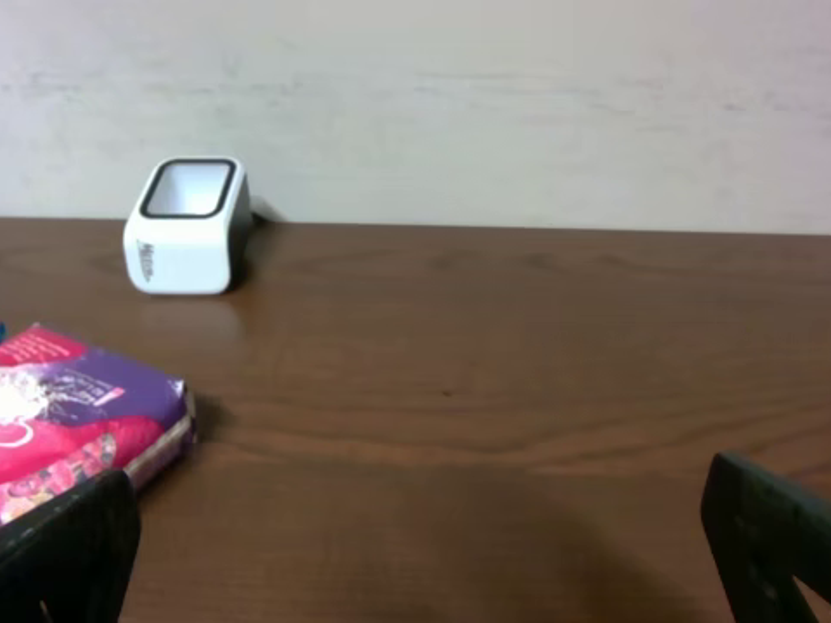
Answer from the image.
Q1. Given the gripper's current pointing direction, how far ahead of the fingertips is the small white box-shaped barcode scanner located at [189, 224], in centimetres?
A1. About 37.7 cm

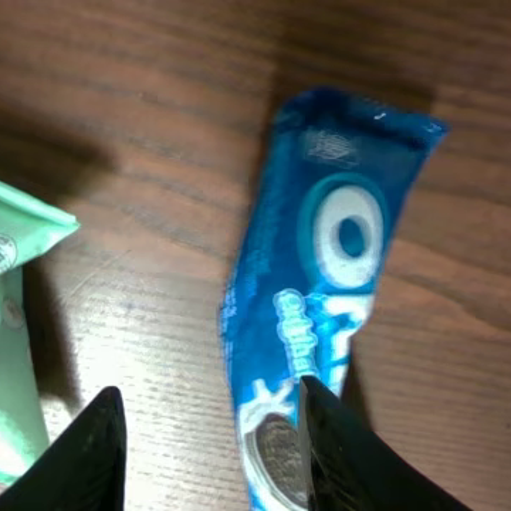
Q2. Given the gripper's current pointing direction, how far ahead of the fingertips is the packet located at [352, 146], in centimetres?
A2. About 6.6 cm

